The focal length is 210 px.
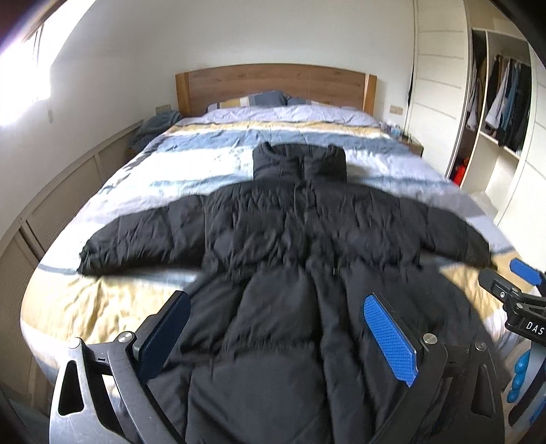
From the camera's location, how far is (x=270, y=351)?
228mm

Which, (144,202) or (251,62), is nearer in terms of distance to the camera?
(144,202)

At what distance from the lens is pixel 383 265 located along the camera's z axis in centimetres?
36.1

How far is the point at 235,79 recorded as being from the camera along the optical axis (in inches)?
57.71

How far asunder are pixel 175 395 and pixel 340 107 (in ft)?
6.886

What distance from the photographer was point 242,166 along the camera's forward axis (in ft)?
2.500

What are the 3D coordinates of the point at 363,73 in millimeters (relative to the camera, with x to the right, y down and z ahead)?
(812, -1496, 1441)

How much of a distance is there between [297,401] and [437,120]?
2.216 m

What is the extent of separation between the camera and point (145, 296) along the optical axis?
0.333m

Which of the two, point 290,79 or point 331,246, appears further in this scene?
point 290,79

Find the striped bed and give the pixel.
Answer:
(102,307)

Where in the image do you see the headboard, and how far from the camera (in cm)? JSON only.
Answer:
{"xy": [273, 85], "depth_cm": 153.3}

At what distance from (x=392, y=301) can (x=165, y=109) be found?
224.9 centimetres

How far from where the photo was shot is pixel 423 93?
137.0cm

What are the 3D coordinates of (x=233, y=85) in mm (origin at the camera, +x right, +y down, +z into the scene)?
(-389, -1302, 1498)

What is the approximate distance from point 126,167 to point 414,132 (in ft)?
8.197

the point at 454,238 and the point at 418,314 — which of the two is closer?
the point at 418,314

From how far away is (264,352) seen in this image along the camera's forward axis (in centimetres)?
22.8

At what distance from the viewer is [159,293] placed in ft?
1.116
